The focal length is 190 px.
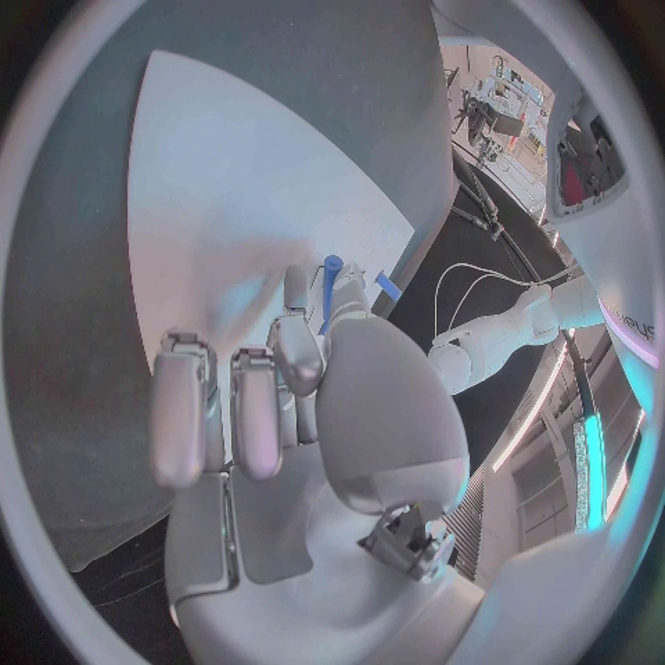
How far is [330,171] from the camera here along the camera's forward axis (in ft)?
0.34

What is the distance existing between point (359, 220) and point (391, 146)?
64 millimetres

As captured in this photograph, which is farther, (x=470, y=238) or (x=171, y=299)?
(x=470, y=238)

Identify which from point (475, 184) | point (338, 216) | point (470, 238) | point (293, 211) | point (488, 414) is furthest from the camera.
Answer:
point (488, 414)

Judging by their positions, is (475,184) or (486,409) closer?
(475,184)

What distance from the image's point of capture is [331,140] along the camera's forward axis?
0.09 meters

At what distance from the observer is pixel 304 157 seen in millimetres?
84

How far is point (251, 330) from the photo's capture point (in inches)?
5.24

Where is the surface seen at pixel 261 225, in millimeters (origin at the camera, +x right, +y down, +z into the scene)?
(-35, -46, 91)

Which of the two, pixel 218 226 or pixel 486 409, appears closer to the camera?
pixel 218 226

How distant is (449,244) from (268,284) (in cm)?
75.5

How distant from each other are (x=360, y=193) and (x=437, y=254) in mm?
664

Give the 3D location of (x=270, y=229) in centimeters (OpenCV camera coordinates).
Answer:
(-3.1, -4.6, 9.7)

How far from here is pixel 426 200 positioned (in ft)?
0.89

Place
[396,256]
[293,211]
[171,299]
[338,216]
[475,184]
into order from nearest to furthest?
[171,299] < [293,211] < [338,216] < [396,256] < [475,184]

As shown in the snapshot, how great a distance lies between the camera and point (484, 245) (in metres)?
0.54

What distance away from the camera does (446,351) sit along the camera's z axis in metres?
0.34

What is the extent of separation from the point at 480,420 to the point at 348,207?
120.2 centimetres

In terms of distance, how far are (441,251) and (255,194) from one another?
76.1 cm

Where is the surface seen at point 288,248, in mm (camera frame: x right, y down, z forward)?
(-24, -43, 116)

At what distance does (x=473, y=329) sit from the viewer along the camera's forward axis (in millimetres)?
333

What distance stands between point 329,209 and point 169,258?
0.10 metres

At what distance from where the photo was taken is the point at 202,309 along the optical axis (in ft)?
0.30
